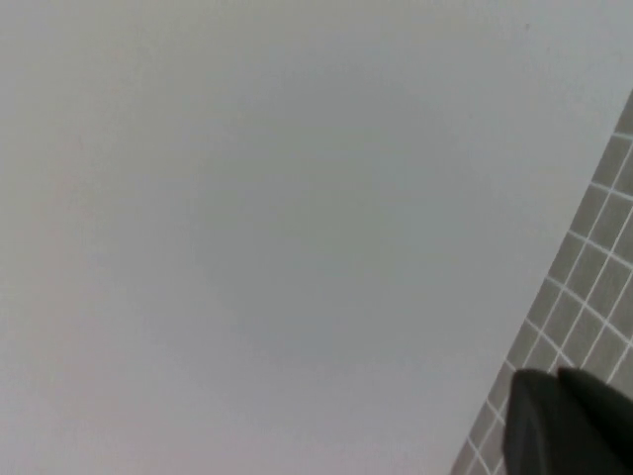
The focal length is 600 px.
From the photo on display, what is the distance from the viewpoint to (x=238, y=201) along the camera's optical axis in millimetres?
487

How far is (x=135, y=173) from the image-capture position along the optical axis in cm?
46.2

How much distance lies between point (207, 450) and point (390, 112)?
13.50 inches

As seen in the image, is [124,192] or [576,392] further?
[124,192]

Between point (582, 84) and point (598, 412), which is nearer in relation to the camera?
point (598, 412)

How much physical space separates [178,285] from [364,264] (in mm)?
158

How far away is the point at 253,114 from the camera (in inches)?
18.12

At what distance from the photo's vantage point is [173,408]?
1.769 ft

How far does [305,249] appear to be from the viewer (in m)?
0.504

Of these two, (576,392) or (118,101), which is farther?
(118,101)

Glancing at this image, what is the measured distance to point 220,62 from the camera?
443 millimetres

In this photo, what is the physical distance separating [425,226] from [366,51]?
0.481 ft

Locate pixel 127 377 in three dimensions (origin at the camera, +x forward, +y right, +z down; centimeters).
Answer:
(52.6, -16.4, 11.1)

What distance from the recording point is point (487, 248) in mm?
504

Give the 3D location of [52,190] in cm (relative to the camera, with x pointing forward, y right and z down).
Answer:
(45.9, -19.9, -4.6)

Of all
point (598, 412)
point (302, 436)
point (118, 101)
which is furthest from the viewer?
point (302, 436)

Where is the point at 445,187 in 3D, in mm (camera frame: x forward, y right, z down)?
(489, 106, -51)

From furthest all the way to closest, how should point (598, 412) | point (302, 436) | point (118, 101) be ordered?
point (302, 436) > point (118, 101) > point (598, 412)

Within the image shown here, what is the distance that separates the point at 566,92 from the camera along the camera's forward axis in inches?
18.37

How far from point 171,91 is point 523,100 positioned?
0.879ft

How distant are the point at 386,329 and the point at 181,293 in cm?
17.9

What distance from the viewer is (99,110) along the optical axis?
443mm

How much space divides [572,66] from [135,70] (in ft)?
1.072
